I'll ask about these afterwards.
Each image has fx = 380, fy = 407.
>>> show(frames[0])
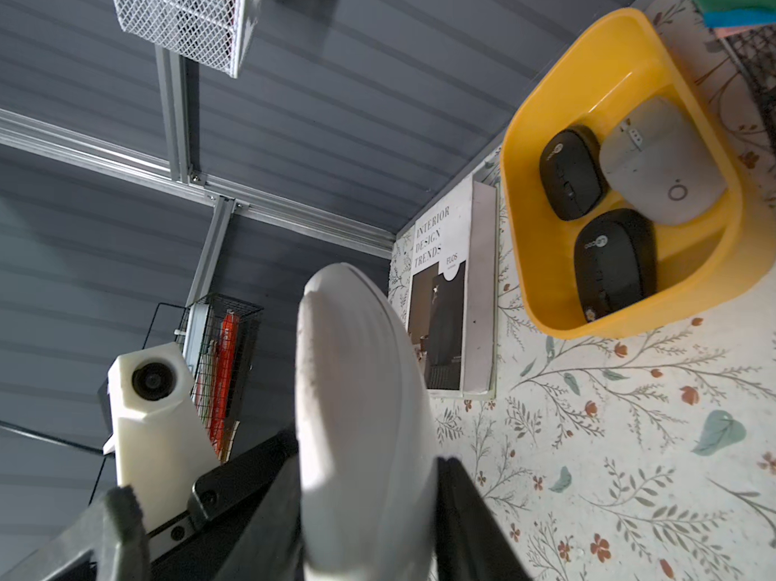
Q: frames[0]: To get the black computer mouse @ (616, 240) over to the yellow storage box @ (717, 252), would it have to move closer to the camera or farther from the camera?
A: closer
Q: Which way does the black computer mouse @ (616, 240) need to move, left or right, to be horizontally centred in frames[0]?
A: left
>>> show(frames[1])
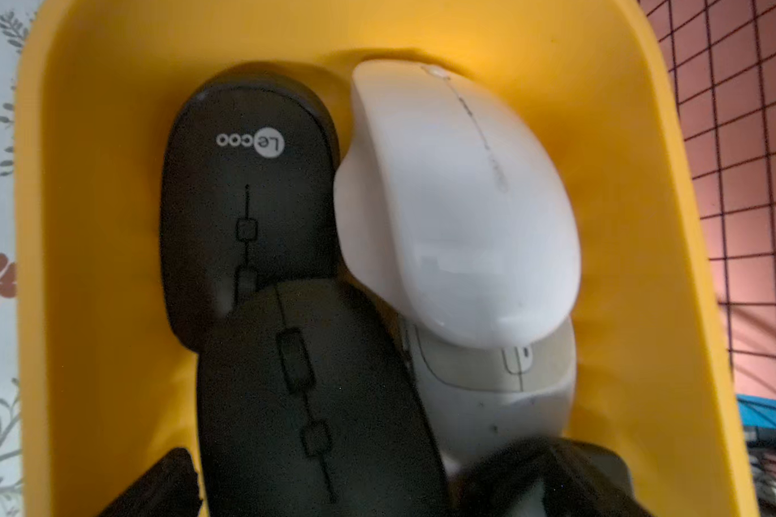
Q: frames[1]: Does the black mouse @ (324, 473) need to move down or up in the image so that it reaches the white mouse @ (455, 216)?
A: up
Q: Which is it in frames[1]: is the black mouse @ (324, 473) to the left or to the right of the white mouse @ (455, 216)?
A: left
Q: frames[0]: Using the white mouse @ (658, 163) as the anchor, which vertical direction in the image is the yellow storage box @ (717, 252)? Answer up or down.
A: down
